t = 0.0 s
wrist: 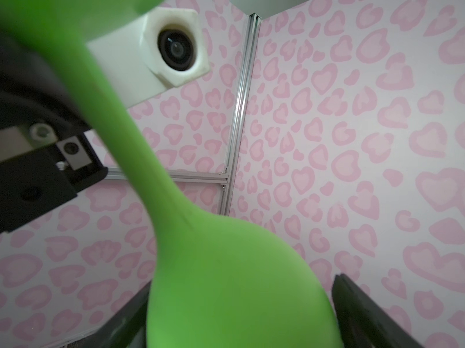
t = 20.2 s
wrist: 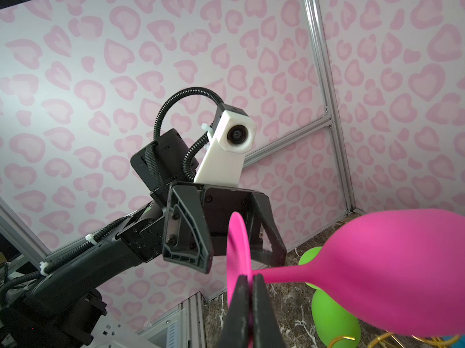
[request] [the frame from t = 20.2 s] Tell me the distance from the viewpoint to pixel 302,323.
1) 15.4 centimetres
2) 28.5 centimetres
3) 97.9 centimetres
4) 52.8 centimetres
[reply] 4
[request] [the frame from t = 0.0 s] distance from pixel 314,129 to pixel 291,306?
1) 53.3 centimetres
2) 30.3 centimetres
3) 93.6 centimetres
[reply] 1
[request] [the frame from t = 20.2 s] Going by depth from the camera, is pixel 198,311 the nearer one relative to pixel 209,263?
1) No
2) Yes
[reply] 1
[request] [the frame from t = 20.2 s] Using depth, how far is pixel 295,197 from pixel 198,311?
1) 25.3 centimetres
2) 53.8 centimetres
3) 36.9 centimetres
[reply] 2
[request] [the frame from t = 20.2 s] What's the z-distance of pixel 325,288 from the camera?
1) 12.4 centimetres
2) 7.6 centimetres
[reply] 1
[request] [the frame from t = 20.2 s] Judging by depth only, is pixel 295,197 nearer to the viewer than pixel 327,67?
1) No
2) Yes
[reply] 1
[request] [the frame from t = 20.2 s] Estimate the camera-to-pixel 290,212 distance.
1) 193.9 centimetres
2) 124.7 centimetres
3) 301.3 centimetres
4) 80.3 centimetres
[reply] 4
